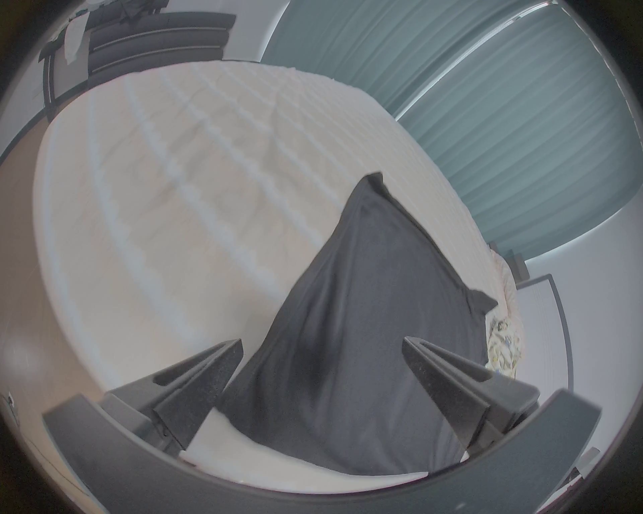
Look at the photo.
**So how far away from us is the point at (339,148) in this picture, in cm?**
approx. 30.8cm

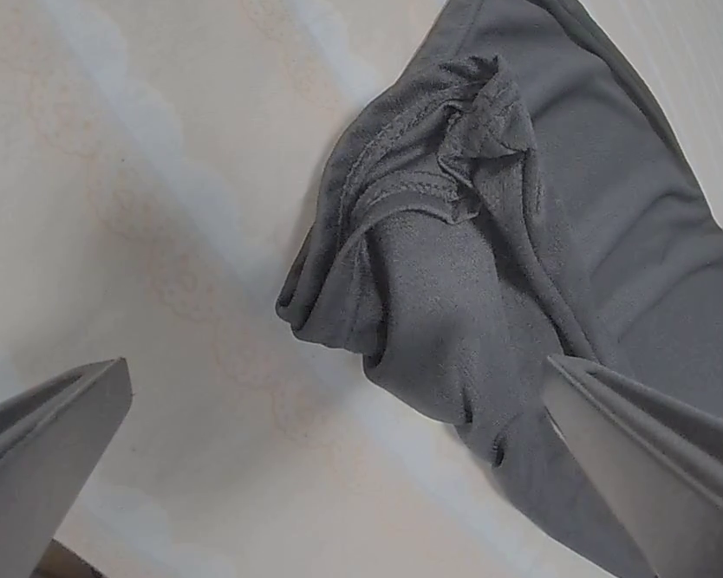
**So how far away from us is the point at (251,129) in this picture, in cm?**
approx. 13.3cm

